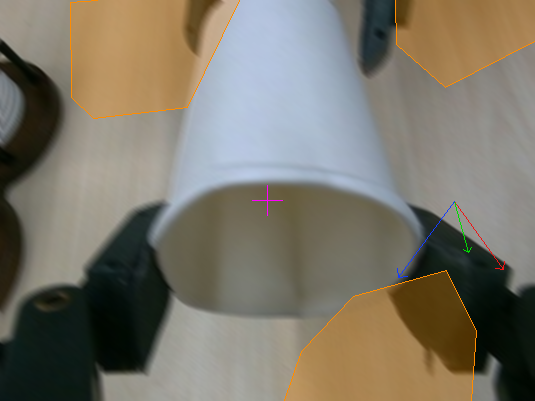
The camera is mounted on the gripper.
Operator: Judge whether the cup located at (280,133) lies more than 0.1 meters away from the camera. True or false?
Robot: false
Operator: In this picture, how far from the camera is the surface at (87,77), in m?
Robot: 0.255
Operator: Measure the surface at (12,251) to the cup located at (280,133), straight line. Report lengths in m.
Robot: 0.209
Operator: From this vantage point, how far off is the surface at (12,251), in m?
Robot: 0.203
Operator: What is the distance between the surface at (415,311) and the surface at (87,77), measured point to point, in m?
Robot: 0.263
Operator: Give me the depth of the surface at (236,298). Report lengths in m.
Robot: 0.086
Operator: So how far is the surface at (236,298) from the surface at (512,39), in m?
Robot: 0.233
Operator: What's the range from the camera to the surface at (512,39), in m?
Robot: 0.219
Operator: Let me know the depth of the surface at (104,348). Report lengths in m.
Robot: 0.068
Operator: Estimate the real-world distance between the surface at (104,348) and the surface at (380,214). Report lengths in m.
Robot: 0.059
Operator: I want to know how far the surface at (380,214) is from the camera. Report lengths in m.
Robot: 0.069
